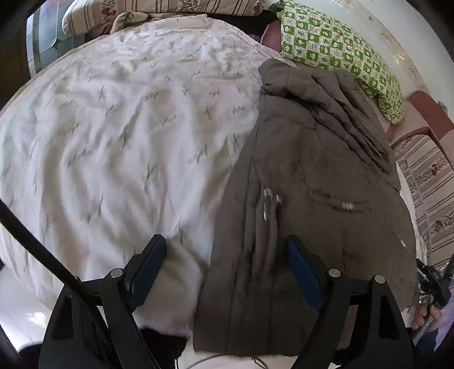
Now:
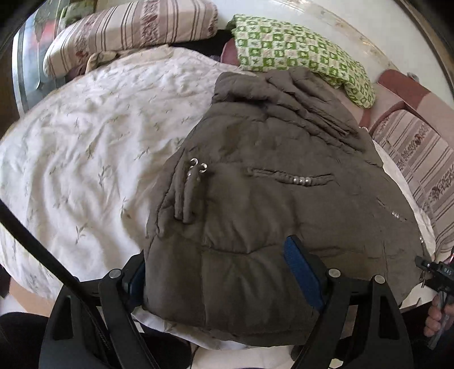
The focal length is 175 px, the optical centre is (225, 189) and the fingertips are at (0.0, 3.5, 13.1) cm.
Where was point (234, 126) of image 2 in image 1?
[297, 137]
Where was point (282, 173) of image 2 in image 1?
[334, 198]
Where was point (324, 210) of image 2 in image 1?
[361, 240]
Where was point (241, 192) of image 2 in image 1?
[308, 222]
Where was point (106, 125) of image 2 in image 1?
[145, 103]
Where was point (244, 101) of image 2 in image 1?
[296, 99]
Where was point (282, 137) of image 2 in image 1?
[332, 152]
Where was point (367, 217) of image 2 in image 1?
[385, 246]
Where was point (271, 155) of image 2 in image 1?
[326, 175]
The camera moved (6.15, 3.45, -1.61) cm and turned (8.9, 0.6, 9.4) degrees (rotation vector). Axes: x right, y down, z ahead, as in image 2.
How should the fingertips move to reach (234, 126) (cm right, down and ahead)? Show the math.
In image 1: (297, 137)
Lens distortion: too large to triangulate
Depth by eye ≈ 21.5 cm
Right of the camera ≈ 1.1 cm
Down from the camera ≈ -8.1 cm
From the fingertips = (right, down, depth) - fingertips = (1.1, -8.1, 21.5) - (0.0, 3.5, 13.1) = (1.1, -11.6, 8.4) cm
Would the fingertips close on that exact spot? no
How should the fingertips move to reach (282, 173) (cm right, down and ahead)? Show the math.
In image 1: (334, 198)
Lens distortion: too large to triangulate
Depth by eye ≈ 18.5 cm
Right of the camera ≈ 6.2 cm
Down from the camera ≈ -1.7 cm
From the fingertips = (right, down, depth) - fingertips = (6.2, -1.7, 18.5) - (0.0, 3.5, 13.1) = (6.2, -5.2, 5.4) cm
Would the fingertips close on that exact spot? no
